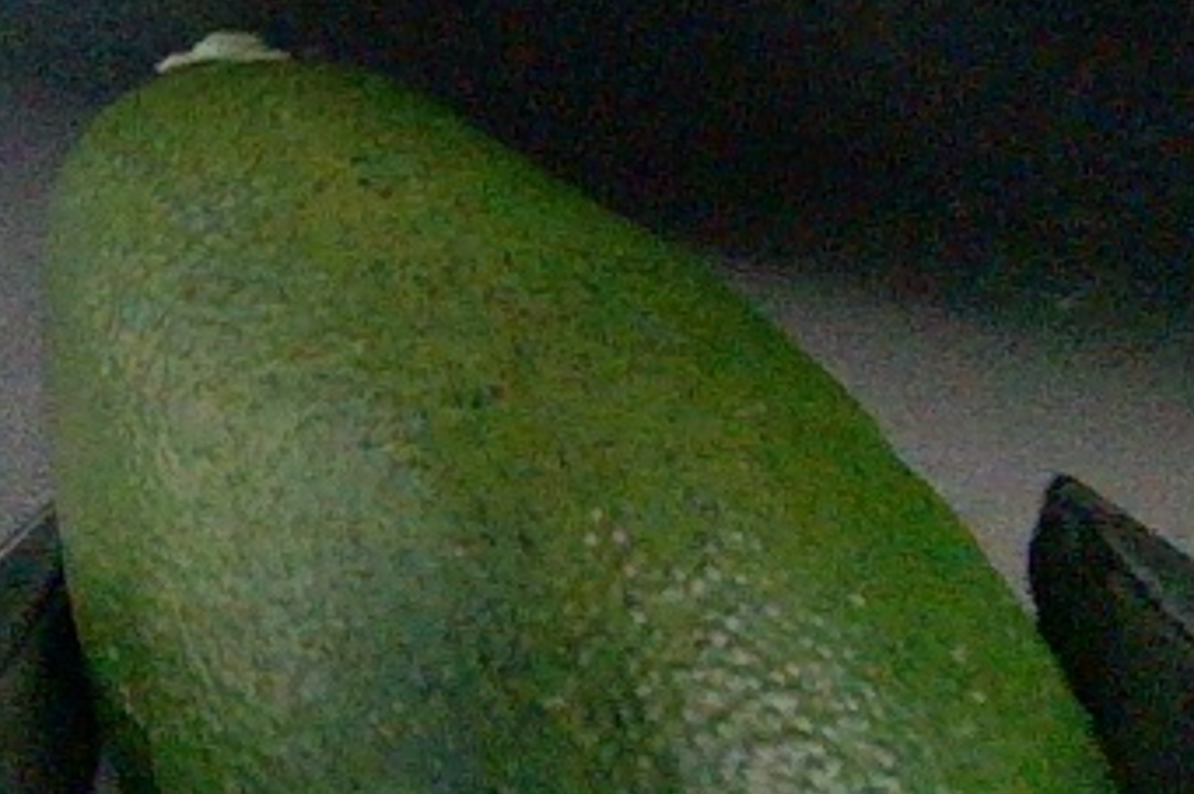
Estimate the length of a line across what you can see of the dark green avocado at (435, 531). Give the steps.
True span ≈ 5.2 cm
Edge pixels: (61, 531), (968, 531)
Apparent span = 968 − 61 = 907 px
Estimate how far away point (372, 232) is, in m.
0.08
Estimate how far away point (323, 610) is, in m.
0.07
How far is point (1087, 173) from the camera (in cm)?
12.4
